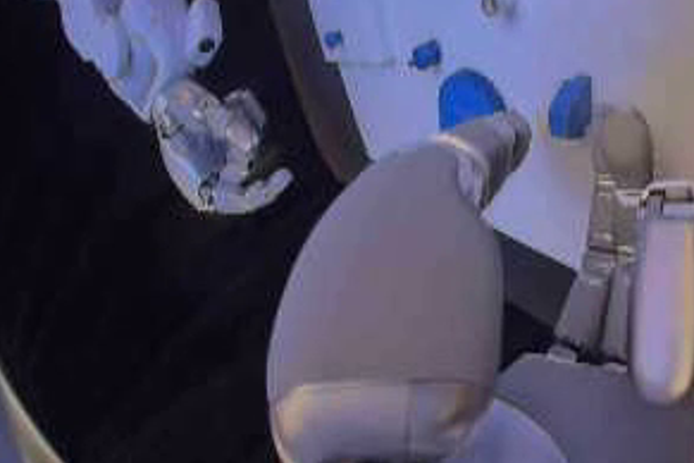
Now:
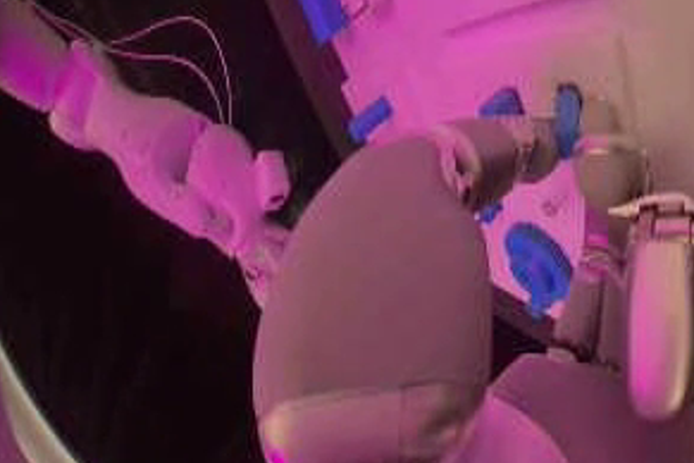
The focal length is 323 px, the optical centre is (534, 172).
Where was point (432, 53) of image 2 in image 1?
out of view
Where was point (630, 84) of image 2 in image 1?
out of view
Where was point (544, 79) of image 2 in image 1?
out of view
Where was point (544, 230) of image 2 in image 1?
[480, 73]
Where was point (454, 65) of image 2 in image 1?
out of view
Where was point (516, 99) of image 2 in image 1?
out of view
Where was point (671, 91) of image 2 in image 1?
out of view
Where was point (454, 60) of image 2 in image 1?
out of view
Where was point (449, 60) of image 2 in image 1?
out of view
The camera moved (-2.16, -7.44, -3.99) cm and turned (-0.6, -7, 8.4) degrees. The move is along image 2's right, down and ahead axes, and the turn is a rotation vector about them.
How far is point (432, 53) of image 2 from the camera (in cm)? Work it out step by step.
In image 1: out of view, so can't triangulate
Depth by eye ≈ 19.2 cm
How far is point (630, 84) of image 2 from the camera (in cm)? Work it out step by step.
In image 1: out of view, so can't triangulate
Depth by eye ≈ 12.3 cm
